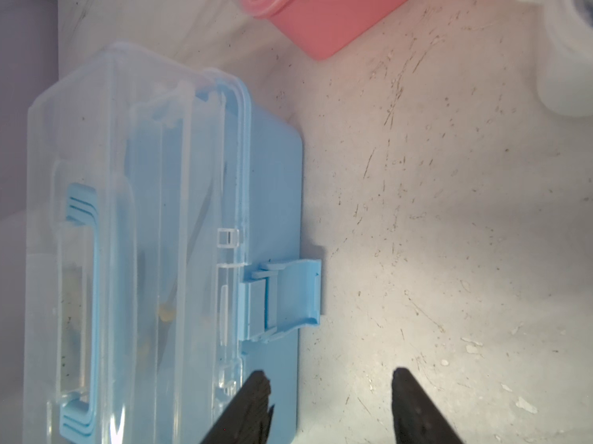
Q1. For the tool to point directly at the pink box at x=322, y=25, does it move up or down in the camera picture?
A1. up

Q2. How far forward is the pink box at x=322, y=25, measured from the fingertips along where the gripper points? No need to be exact.
A2. about 16 cm

Q3. To center the gripper on the blue latch at x=280, y=299, go left or right?
A3. left

Q4. How far forward until the jaws are level with the blue latch at x=280, y=299? No need to be exact.
A4. about 8 cm

